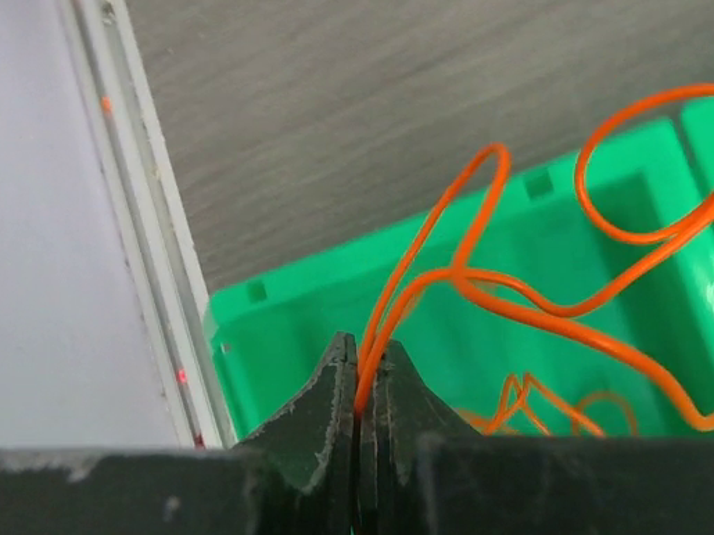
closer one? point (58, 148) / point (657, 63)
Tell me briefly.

Weighing point (58, 148) against point (657, 63) for camera distance, the nearer is point (657, 63).

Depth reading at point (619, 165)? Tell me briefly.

Point (619, 165) lies at roughly 14.7 centimetres from the camera.

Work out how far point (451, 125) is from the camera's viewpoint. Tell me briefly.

The estimated depth of point (451, 125) from the camera is 24.3 centimetres.

